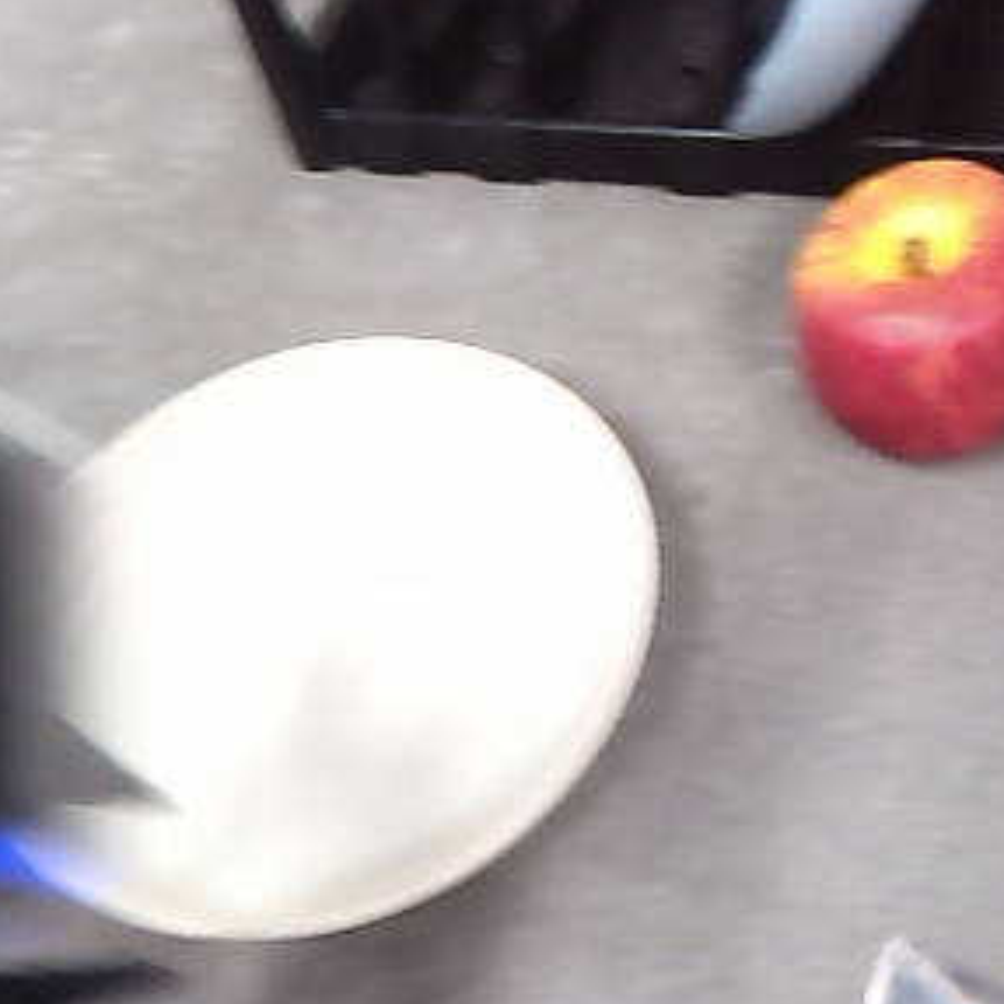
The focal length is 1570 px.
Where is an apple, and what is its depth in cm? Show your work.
Position in the image: (935, 267)
Opposite edges: (915, 161), (957, 451)
Apparent size = √((957 - 915)² + (451 - 161)²) = 293 px
Physical size ≈ 7.5 cm
Distance from the camera = focal length · physical size / apparent size = 1570 · 7.5 / 293 = 40.2 cm
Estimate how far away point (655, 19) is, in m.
0.552
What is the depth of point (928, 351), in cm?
39.2
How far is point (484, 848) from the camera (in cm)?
41.4
